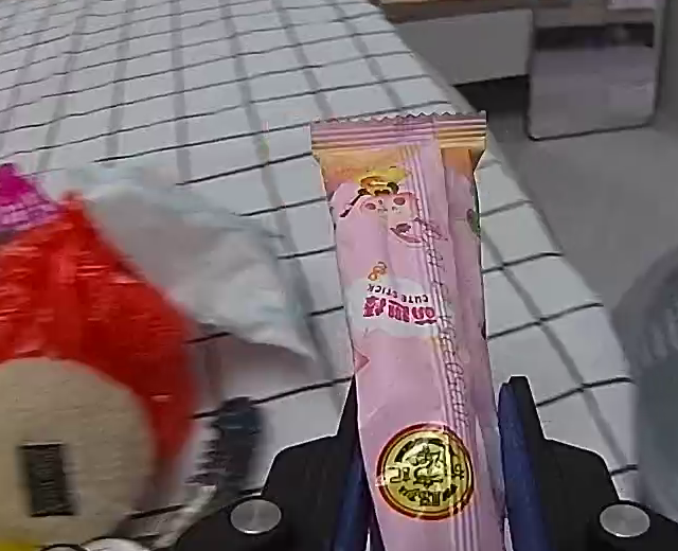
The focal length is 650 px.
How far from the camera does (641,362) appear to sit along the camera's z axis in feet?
0.959

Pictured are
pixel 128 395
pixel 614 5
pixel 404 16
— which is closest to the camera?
pixel 128 395

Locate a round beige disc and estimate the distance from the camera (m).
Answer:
[48, 456], 0.192 m

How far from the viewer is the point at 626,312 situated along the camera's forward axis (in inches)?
12.20

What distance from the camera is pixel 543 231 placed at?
1.046ft

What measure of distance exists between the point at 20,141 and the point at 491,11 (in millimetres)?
1228

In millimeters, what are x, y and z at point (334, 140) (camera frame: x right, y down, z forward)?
(-1, -24, 112)

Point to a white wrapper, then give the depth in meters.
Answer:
(207,254), 0.233 meters

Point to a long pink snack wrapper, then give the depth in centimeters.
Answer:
(413, 360), 9.6 centimeters

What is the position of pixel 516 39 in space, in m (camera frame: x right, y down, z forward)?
(0.416, -0.566, 1.444)

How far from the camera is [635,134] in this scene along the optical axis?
64.43 inches

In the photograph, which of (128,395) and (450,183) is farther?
(128,395)

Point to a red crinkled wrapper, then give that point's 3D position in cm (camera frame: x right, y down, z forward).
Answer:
[69,307], at (-9.6, 1.2, 21.6)

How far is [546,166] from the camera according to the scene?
1.543m

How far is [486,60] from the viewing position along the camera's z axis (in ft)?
4.806

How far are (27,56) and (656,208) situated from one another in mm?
1372

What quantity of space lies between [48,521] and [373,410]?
15.6 centimetres

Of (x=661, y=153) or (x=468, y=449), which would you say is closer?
(x=468, y=449)

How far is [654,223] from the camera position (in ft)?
4.524

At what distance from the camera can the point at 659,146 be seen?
1588 mm

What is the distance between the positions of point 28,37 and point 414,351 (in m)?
0.605
